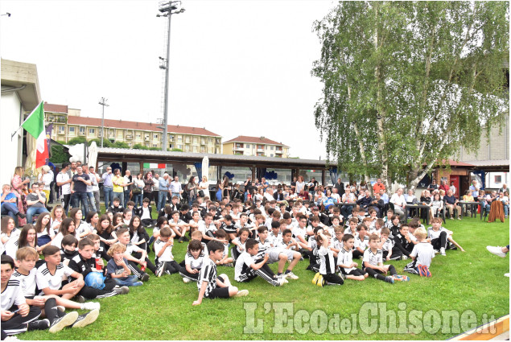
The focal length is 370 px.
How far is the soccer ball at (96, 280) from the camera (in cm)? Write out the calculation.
Opposite edges: (84, 278), (105, 278)
True span: about 30.8 cm
Apparent span = 105 - 84 = 21 px
Distance = focal length * true span / apparent span = 370 * 30.8 / 21 = 542.7 cm
